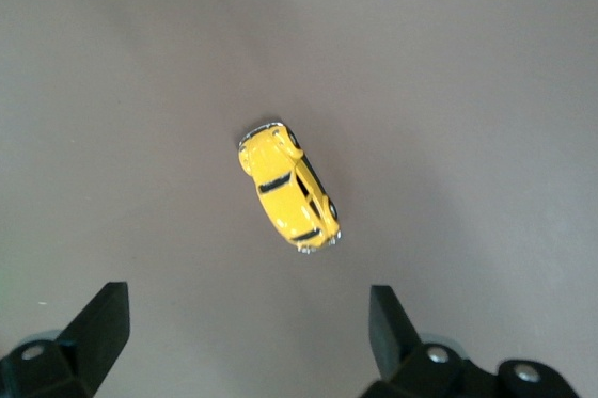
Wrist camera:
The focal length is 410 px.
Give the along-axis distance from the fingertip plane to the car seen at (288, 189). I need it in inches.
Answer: 6
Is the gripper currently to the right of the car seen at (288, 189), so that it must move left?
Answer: No.
